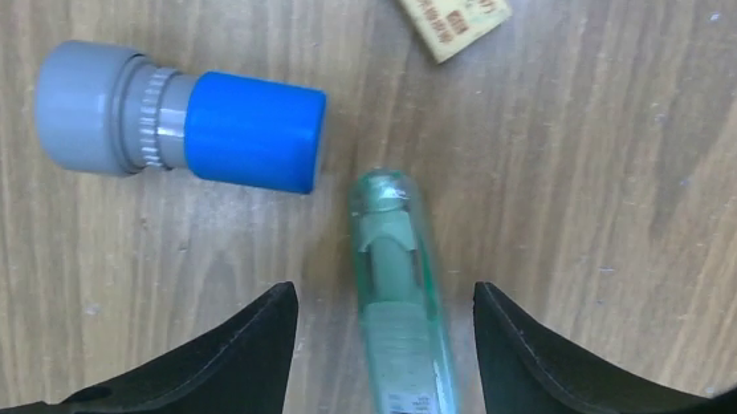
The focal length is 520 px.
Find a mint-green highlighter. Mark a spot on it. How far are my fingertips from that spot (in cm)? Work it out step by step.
Where the fingertips would meet: pixel (382, 294), depth ~ 14.9 cm
Mint-green highlighter: pixel (402, 312), depth ~ 14.8 cm
Ahead = object depth - fingertip depth = 14.8 - 14.9 = -0.1 cm
Right of the fingertips ~ 0.6 cm
Down from the fingertips ~ 0.5 cm
Total distance = sqrt(ahead**2 + right**2 + down**2) = sqrt((-0.1)**2 + 0.6**2 + 0.5**2) = 0.8 cm
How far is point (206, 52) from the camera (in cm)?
14.3
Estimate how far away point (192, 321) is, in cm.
16.6
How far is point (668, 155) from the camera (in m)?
0.150
